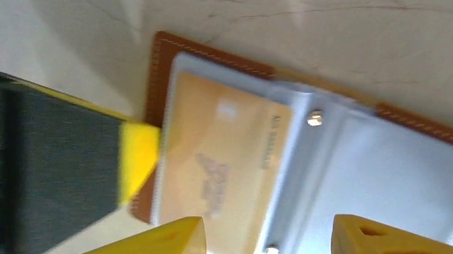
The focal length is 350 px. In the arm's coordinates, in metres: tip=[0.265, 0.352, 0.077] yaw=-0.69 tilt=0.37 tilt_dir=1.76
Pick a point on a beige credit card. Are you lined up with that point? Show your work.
Beige credit card: pixel (219, 157)
Going straight down, the gripper lands at: (303, 162)
Error right in the picture ≈ -0.037 m
Error up in the picture ≈ -0.001 m
Picture right, in the arm's axes = (cos(yaw), sin(yaw)) = (cos(-0.69), sin(-0.69)) = (0.771, -0.637)
Picture up, in the arm's axes = (-sin(yaw), cos(yaw)) = (0.637, 0.771)
Move = error right × picture right + error up × picture up = -0.037 × (0.771, -0.637) + (-0.001) × (0.637, 0.771) = (-0.029, 0.023) m
Target = tip + move = (0.265, 0.352) + (-0.029, 0.023) = (0.236, 0.375) m
Length of the move = √((-0.029)² + 0.023²) = 0.037 m
Lined up (within 0.02 m)? 0.037 ≥ 0.02, so no
